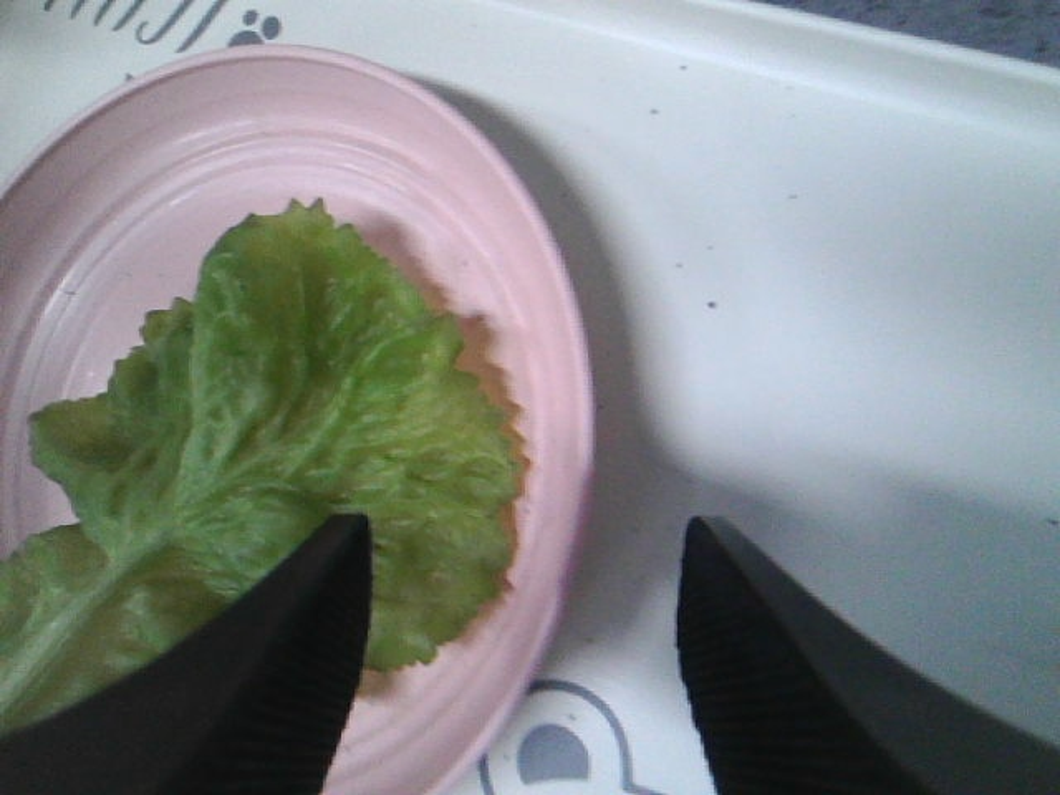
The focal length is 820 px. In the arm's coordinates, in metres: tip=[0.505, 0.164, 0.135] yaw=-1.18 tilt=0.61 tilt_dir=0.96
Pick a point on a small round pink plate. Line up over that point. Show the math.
Small round pink plate: pixel (222, 136)
Going straight down, the gripper lands at: (634, 544)
Error right in the picture ≈ -0.122 m
Error up in the picture ≈ 0.114 m
Picture right, in the arm's axes = (cos(yaw), sin(yaw)) = (cos(-1.18), sin(-1.18)) = (0.381, -0.925)
Picture up, in the arm's axes = (-sin(yaw), cos(yaw)) = (0.925, 0.381)
Move = error right * picture right + error up * picture up = -0.122 * (0.381, -0.925) + 0.114 * (0.925, 0.381) = (0.059, 0.156) m
Goal = tip + move = (0.505, 0.164) + (0.059, 0.156) = (0.564, 0.320) m
Length of the move = sqrt(0.059^2 + 0.156^2) = 0.167 m
Lined up before moving (within 0.02 m)? 0.167 >= 0.02, so no
